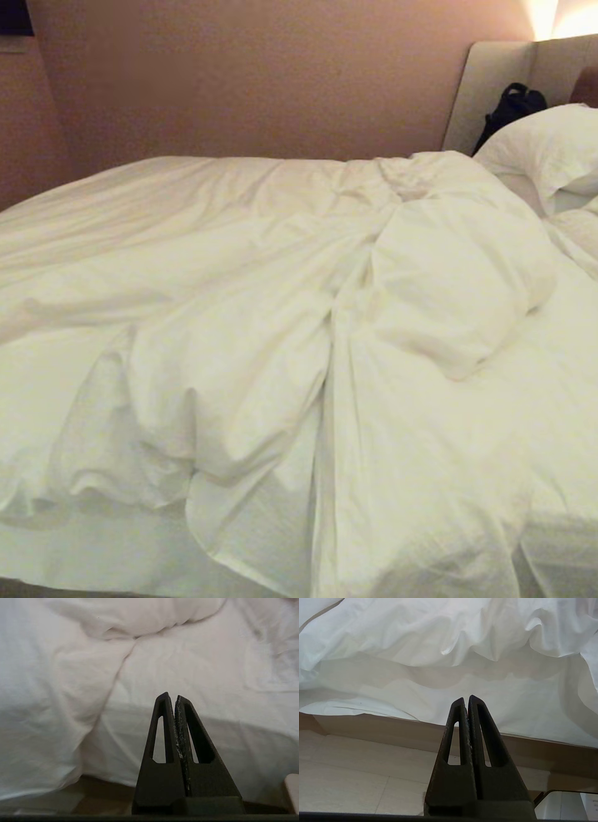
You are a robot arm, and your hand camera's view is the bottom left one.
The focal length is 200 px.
measured depth of the duvet located at [22, 691]: 328 millimetres
range to the point at [2, 782]: 377 millimetres
the point at [25, 686] depth: 329 millimetres
the point at [103, 761] range from camera: 456 millimetres
depth to the point at [199, 701]: 372 millimetres
depth at the point at [37, 628]: 367 millimetres
measured distance the point at [292, 631] to the duvet located at [22, 691]: 530 millimetres
